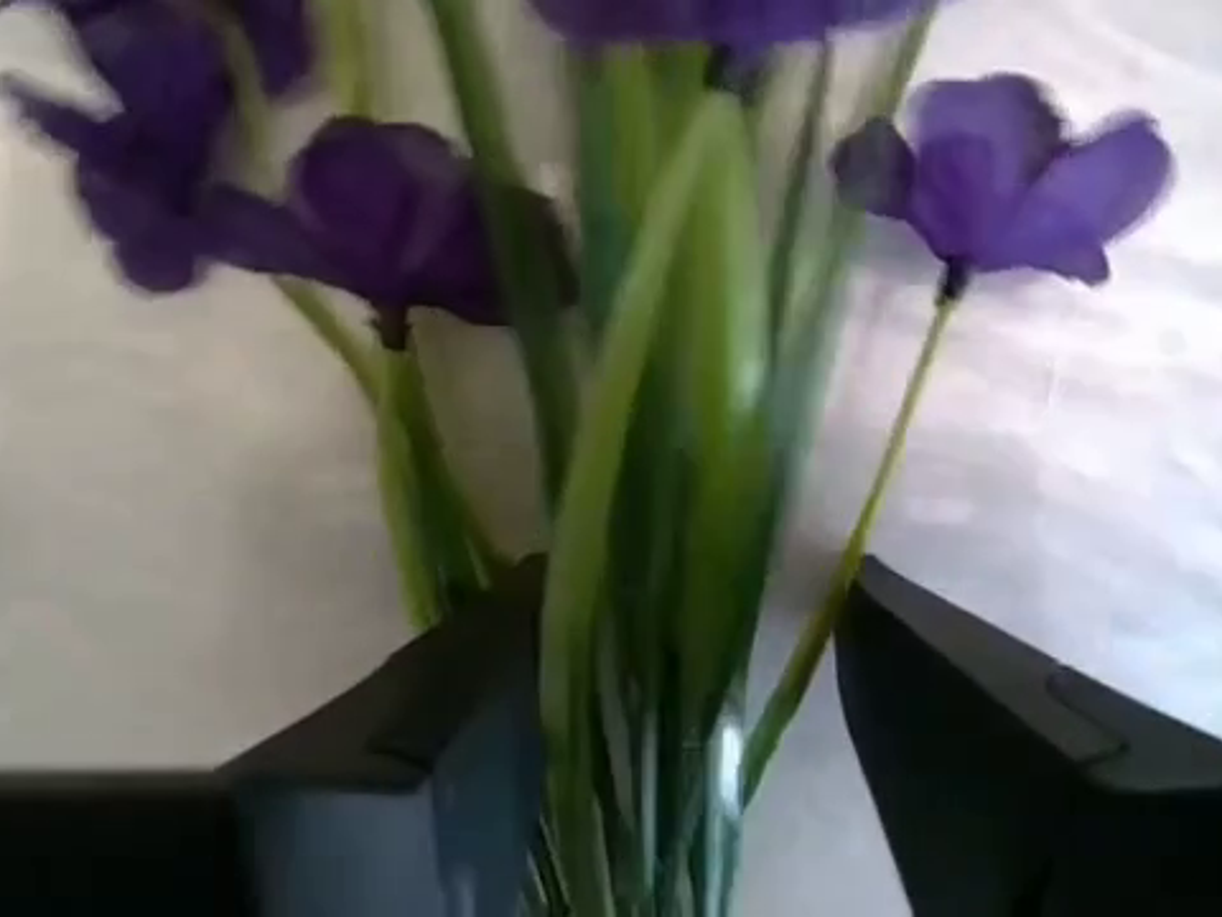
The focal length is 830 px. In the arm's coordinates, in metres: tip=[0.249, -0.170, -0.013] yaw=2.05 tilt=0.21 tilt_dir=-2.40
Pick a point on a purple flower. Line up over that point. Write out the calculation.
Purple flower: pixel (1014, 194)
Going straight down, the gripper lands at: (695, 591)
Gap right in the image ≈ 0.036 m
Gap up in the image ≈ 0.049 m
Image right, in the arm's axes = (cos(yaw), sin(yaw)) = (cos(2.05), sin(2.05)) = (-0.461, 0.887)
Image up, in the arm's axes = (-sin(yaw), cos(yaw)) = (-0.887, -0.461)
Move = gap right × image right + gap up × image up = 0.036 × (-0.461, 0.887) + 0.049 × (-0.887, -0.461) = (-0.060, 0.009) m
Target = tip + move = (0.249, -0.170) + (-0.060, 0.009) = (0.189, -0.161) m
Length of the move = √((-0.060)² + 0.009²) = 0.061 m
Lined up before moving (within 0.02 m)? 0.061 ≥ 0.02, so no
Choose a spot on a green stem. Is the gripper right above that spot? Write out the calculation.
Green stem: pixel (821, 625)
Going straight down, the gripper lands at: (695, 591)
Gap right in the image ≈ 0.016 m
Gap up in the image ≈ -0.004 m
Image right, in the arm's axes = (cos(yaw), sin(yaw)) = (cos(2.05), sin(2.05)) = (-0.461, 0.887)
Image up, in the arm's axes = (-sin(yaw), cos(yaw)) = (-0.887, -0.461)
Move = gap right × image right + gap up × image up = 0.016 × (-0.461, 0.887) + (-0.004) × (-0.887, -0.461) = (-0.004, 0.016) m
Target = tip + move = (0.249, -0.170) + (-0.004, 0.016) = (0.245, -0.154) m
Length of the move = √((-0.004)² + 0.016²) = 0.016 m
Lined up (within 0.02 m)? 0.016 < 0.02, so yes
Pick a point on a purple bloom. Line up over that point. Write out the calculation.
Purple bloom: pixel (375, 230)
Going straight down, the gripper lands at: (695, 591)
Gap right in the image ≈ -0.037 m
Gap up in the image ≈ 0.045 m
Image right, in the arm's axes = (cos(yaw), sin(yaw)) = (cos(2.05), sin(2.05)) = (-0.461, 0.887)
Image up, in the arm's axes = (-sin(yaw), cos(yaw)) = (-0.887, -0.461)
Move = gap right × image right + gap up × image up = -0.037 × (-0.461, 0.887) + 0.045 × (-0.887, -0.461) = (-0.023, -0.054) m
Target = tip + move = (0.249, -0.170) + (-0.023, -0.054) = (0.226, -0.224) m
Length of the move = √((-0.023)² + (-0.054)²) = 0.059 m
Lined up before moving (within 0.02 m)? 0.059 ≥ 0.02, so no
